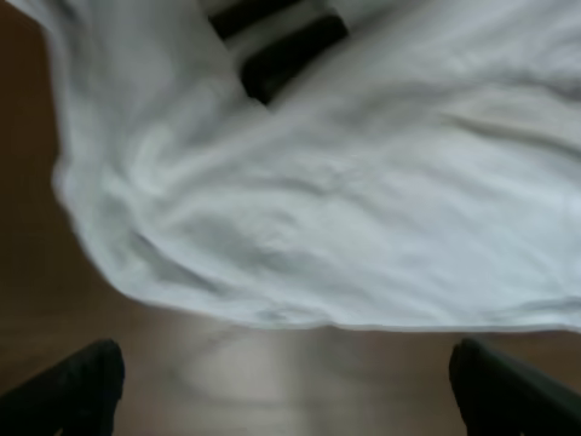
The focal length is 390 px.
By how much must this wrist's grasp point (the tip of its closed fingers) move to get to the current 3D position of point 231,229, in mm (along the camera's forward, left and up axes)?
(129, 32, 27)

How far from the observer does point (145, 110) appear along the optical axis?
207mm

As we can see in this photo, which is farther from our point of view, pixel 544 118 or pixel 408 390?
pixel 408 390

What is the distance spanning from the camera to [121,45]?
200mm

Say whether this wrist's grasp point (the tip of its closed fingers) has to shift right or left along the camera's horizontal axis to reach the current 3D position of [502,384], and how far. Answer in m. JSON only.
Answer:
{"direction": "right", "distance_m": 0.042}

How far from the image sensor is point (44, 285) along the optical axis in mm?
216

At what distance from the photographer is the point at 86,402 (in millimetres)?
79

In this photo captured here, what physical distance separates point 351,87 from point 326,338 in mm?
149

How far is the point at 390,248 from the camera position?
0.777ft

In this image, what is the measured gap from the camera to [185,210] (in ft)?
0.718

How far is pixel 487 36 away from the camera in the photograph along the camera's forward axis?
0.214 meters

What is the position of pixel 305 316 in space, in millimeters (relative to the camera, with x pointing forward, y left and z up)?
(238, -9, -60)

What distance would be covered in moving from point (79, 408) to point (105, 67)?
178 mm

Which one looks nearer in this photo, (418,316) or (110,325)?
(110,325)

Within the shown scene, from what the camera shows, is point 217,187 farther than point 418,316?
No

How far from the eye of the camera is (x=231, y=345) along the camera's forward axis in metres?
0.236

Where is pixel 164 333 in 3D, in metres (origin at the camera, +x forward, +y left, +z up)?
(0.229, 0.074, -0.068)

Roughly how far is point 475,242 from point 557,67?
110mm

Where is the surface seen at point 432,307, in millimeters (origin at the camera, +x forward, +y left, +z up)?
(247, -89, -56)

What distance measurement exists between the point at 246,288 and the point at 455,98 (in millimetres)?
160

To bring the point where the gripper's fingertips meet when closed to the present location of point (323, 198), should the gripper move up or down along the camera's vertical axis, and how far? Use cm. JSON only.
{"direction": "up", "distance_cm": 4.5}

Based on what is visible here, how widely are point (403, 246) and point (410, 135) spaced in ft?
0.216

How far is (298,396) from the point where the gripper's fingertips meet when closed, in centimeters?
17.1

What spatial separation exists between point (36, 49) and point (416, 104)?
20.3 centimetres

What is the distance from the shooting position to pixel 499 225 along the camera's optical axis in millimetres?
243
